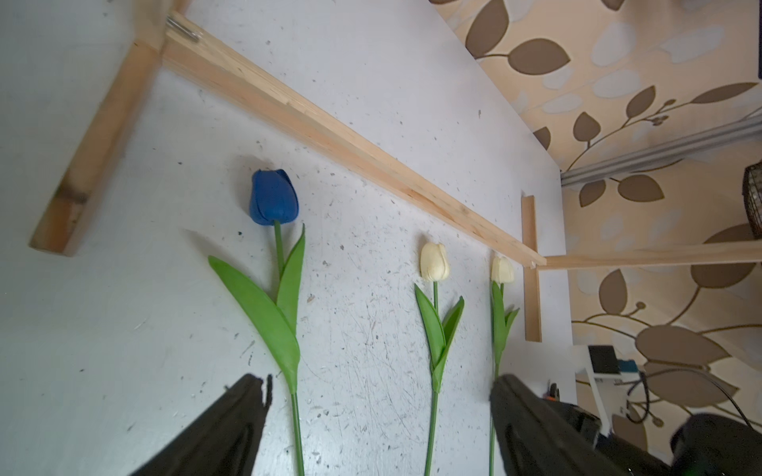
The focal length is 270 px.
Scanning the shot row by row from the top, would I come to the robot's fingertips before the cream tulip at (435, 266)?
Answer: no
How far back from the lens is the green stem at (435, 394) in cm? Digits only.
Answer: 31.3
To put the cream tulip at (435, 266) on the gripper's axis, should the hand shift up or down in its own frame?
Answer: down
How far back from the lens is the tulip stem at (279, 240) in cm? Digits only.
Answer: 21.0
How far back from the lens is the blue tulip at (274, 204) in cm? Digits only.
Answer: 19.7
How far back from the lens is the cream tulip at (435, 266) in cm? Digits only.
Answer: 30.9
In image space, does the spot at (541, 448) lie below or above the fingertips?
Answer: below
